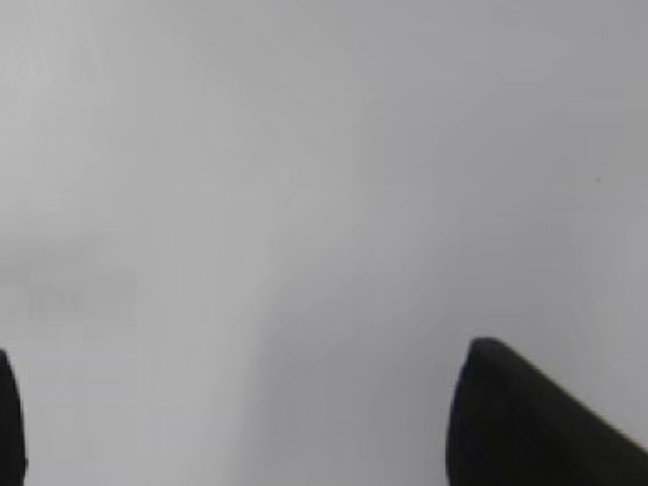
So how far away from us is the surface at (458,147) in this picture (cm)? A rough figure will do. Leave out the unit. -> 30
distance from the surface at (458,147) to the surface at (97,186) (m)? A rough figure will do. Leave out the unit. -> 0.13
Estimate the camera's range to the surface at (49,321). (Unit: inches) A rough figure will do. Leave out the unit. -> 12
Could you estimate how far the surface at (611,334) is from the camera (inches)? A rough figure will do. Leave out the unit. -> 12
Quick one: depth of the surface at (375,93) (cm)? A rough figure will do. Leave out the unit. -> 30
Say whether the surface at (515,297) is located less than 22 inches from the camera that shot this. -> yes
